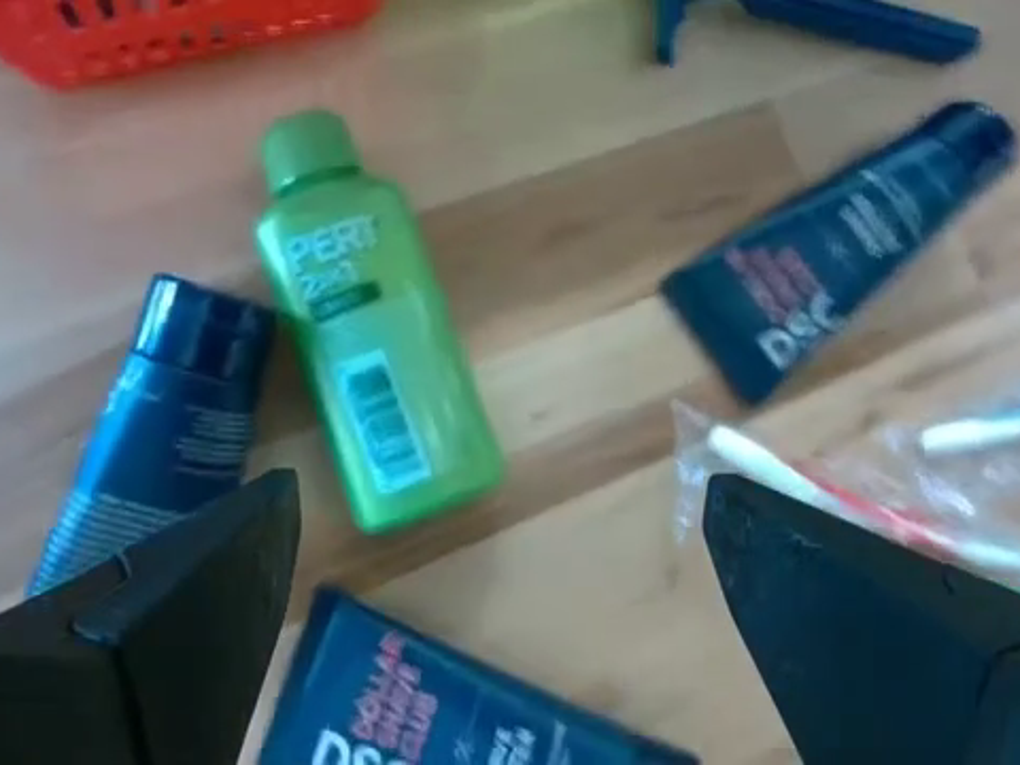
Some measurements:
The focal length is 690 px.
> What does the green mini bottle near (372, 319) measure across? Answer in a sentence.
For the green mini bottle near (372, 319), the width is 3.6 cm.
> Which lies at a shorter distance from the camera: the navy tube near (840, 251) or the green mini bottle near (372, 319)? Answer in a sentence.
Of the navy tube near (840, 251) and the green mini bottle near (372, 319), nearest the camera position is the green mini bottle.
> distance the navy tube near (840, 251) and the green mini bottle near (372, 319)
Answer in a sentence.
The direct distance between the navy tube near (840, 251) and the green mini bottle near (372, 319) works out to 13.4 cm.
